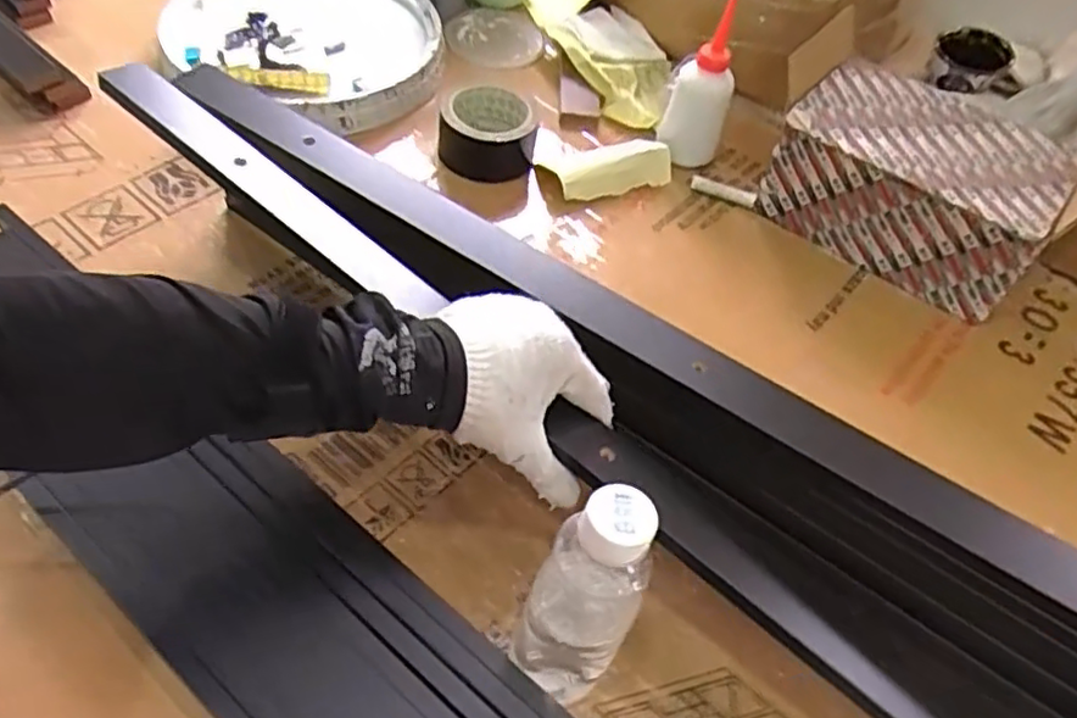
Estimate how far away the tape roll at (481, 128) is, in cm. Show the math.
Edge pixels: (438, 134), (536, 134)
Actual span ~ 9.7 cm
Span in pixels = 536 - 438 = 98 px
Focal length ~ 770 px
Depth = focal length * actual span / span in pixels = 770 * 9.7 / 98 = 76.2 cm
